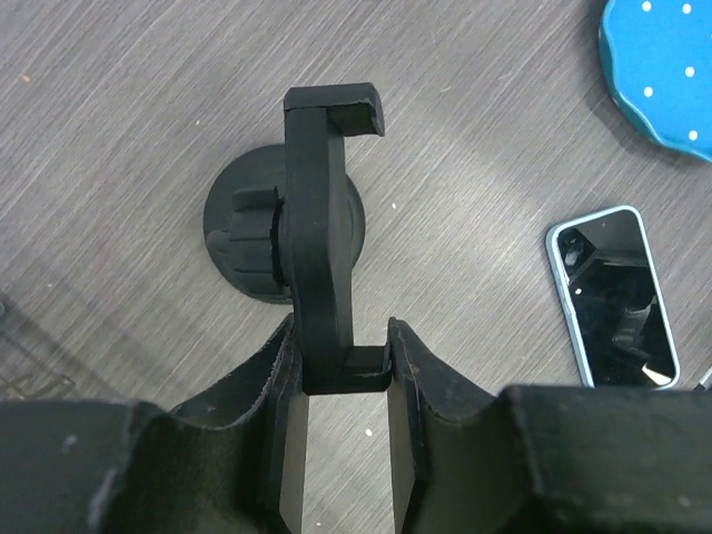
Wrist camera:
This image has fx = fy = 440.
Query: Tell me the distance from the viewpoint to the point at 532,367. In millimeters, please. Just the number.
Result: 344
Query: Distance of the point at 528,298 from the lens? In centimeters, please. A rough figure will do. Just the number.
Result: 34
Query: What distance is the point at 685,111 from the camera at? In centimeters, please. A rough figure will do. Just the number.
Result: 34
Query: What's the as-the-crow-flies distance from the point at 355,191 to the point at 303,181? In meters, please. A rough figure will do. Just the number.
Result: 0.21
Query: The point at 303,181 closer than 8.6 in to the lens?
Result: yes
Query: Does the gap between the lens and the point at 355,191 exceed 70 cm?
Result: no
